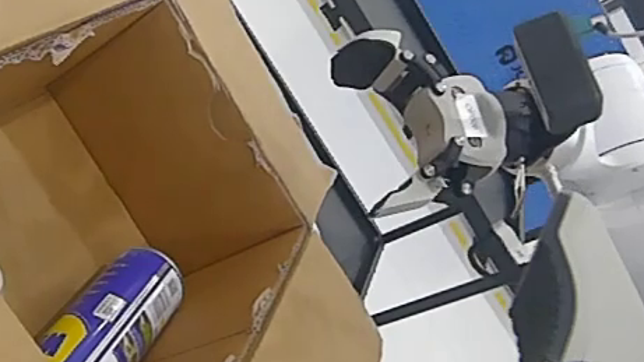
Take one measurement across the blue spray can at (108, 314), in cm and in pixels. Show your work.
Real span ≈ 6.4 cm
Edge pixels: (83, 290), (148, 352)
Apparent span = √((148 − 83)² + (352 − 290)²) = 90 px
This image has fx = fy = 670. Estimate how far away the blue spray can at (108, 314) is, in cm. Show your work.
Depth = focal length × real span ÷ apparent span = 670 × 6.4 ÷ 90 = 47.6 cm
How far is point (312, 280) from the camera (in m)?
0.53
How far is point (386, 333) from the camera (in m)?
2.43
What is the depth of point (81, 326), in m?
0.45
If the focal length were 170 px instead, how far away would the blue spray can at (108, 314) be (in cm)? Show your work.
Depth = focal length × real span ÷ apparent span = 170 × 6.4 ÷ 90 = 12.1 cm
